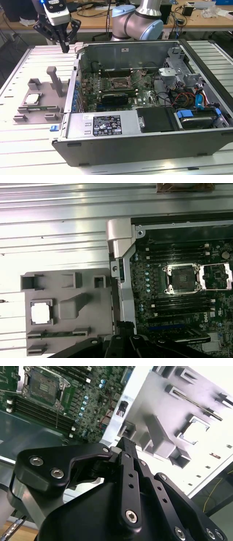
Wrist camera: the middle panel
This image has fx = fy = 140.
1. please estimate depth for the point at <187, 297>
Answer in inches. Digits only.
14.2
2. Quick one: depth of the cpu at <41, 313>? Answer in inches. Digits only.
13.7
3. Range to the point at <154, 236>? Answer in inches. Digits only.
11.9
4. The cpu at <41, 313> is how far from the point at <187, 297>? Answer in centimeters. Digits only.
36.1
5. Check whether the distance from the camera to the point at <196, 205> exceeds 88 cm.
No
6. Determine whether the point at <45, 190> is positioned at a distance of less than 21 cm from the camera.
No
